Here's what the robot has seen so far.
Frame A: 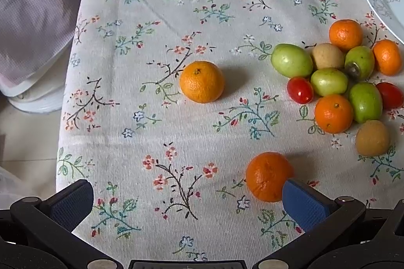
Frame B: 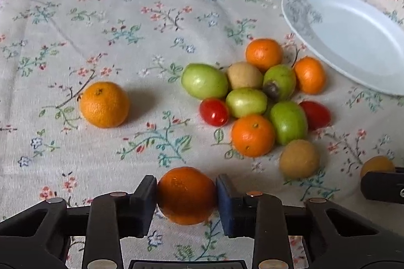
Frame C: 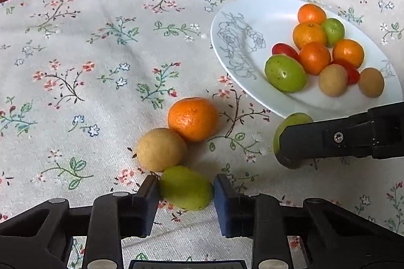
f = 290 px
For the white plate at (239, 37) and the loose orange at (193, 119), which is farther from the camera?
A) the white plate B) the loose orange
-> A) the white plate
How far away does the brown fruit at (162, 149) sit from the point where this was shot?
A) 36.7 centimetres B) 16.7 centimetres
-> B) 16.7 centimetres
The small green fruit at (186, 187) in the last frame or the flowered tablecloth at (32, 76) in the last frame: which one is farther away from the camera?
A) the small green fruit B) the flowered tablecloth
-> B) the flowered tablecloth
